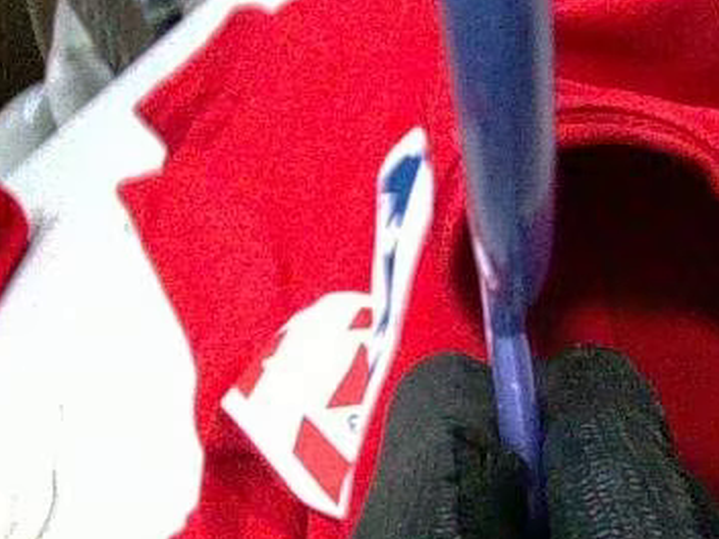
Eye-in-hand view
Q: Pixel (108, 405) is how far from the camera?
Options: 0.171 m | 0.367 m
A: 0.367 m
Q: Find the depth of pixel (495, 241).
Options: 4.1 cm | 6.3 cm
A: 6.3 cm
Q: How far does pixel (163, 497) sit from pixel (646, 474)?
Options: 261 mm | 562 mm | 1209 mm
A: 261 mm
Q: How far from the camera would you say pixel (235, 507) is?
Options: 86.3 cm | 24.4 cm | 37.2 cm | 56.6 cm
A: 24.4 cm
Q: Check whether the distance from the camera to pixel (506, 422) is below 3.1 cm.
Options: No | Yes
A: No
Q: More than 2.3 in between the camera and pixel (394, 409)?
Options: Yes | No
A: Yes
